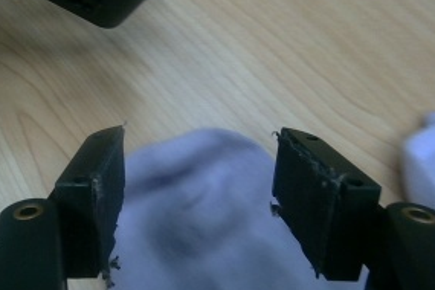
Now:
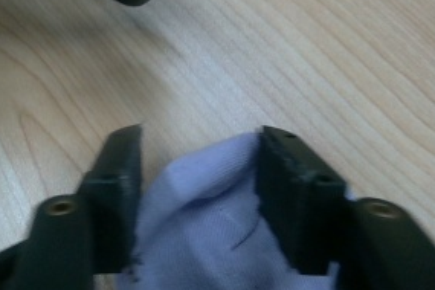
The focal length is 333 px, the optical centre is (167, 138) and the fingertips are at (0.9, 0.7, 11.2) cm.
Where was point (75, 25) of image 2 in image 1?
[64, 44]
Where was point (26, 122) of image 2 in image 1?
[24, 120]
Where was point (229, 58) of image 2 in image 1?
[186, 68]
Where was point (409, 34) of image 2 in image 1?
[329, 47]
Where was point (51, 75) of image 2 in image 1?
[44, 83]
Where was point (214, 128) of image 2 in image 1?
[173, 122]
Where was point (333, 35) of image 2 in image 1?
[269, 49]
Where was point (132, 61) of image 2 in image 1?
[109, 72]
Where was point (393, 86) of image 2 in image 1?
[315, 86]
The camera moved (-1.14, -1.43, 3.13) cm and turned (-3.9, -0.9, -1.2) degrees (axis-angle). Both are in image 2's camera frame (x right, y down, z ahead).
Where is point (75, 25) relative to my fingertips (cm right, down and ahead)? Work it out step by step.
Same point in image 1: (64, 44)
Lens distortion: small
Without the rotation = (64, 44) rotated by (3.9, 0.9, 1.2) degrees = (70, 17)
Shift in y = 17 - 25 = -8 px, too small to triangulate
Depth ≈ 13.6 cm
Right of the camera = (x - centre x) × depth / focal length = (75 - 167) × 13.6 / 333 = -3.8 cm
Down from the camera = (y - centre y) × depth / focal length = (25 - 138) × 13.6 / 333 = -4.6 cm
From the fingertips = (right, down, depth) - fingertips = (-3.8, -4.6, 13.6) - (0.9, 0.7, 11.2) = (-4.7, -5.3, 2.4) cm
Between the fingers? no
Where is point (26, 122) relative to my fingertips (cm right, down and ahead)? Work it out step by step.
Same point in image 1: (24, 120)
Lens distortion: small
Without the rotation = (24, 120) rotated by (3.9, 0.9, 1.2) degrees = (30, 94)
Shift in y = 94 - 122 = -28 px
Pixels from centre = 94 - 138 = -44 px
Depth = (focal length × move down - pixels from centre × move ahead) / shift = (333 × (-1.43) - (-44) × 3.13) / (-28) = (-476.19 - (-137.72)) / (-28) = -338.47 / (-28) = 12.1 cm
Right of the camera = (x - centre x) × depth / focal length = (26 - 167) × 12.1 / 333 = -5.1 cm
Down from the camera = (y - centre y) × depth / focal length = (122 - 138) × 12.1 / 333 = -0.6 cm
From the fingertips = (right, down, depth) - fingertips = (-5.1, -0.6, 12.1) - (0.9, 0.7, 11.2) = (-6.0, -1.3, 0.9) cm
Between the fingers? no
